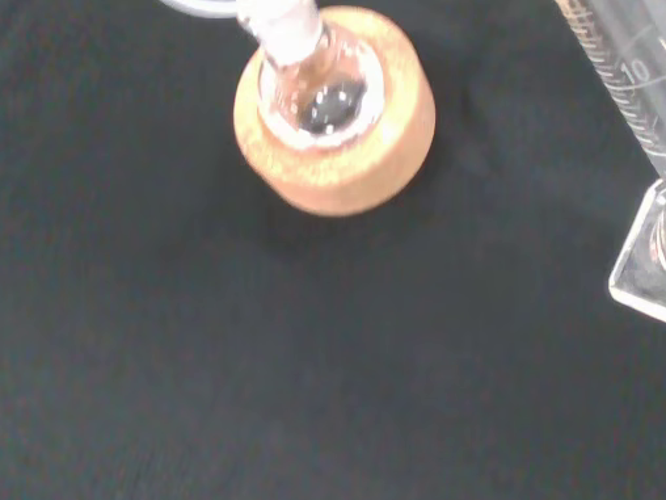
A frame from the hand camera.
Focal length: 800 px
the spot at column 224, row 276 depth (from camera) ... 34.3 centimeters.
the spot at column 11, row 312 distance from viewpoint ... 37.1 centimeters.
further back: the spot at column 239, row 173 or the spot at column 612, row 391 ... The spot at column 239, row 173.
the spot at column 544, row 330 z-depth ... 29.3 centimeters.
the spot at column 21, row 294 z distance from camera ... 37.2 centimeters.
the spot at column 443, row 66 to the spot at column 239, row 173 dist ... 10.1 centimeters.
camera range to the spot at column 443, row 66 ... 34.3 centimeters.
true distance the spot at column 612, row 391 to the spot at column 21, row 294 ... 25.8 centimeters.
